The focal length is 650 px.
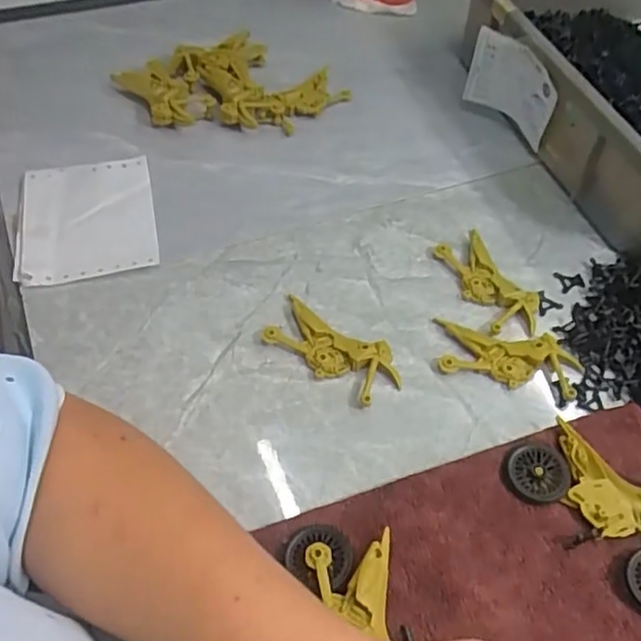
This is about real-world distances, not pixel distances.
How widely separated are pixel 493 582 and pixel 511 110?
0.448 m

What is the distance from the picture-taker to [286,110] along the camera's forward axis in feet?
2.051

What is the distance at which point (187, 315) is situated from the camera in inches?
19.08

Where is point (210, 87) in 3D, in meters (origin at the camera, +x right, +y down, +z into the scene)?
(-0.110, -0.233, 0.654)

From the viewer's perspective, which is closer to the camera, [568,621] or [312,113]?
[568,621]

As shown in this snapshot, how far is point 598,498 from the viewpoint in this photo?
0.388 meters

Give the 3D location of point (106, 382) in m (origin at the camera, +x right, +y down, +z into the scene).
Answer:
(-0.145, 0.042, 0.443)

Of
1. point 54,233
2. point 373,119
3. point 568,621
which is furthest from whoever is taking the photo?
point 373,119

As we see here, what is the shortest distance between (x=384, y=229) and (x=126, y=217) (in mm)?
212

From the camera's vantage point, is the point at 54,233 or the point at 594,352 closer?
the point at 594,352

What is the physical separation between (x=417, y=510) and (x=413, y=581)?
0.042 meters

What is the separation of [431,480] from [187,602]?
175mm

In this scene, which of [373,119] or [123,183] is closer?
[123,183]

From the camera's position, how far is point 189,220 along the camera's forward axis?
1.790 feet

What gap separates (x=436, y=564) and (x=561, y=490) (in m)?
0.092

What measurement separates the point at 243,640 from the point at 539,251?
388 mm

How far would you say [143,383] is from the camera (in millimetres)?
442

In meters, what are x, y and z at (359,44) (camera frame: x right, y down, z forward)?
(0.045, -0.312, 0.737)

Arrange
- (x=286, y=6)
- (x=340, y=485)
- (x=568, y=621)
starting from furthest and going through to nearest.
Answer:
(x=286, y=6) → (x=340, y=485) → (x=568, y=621)

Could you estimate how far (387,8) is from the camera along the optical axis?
780 mm

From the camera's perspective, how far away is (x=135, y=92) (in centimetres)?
65.0

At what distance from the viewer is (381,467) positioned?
0.409m

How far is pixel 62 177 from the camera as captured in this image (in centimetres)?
57.1
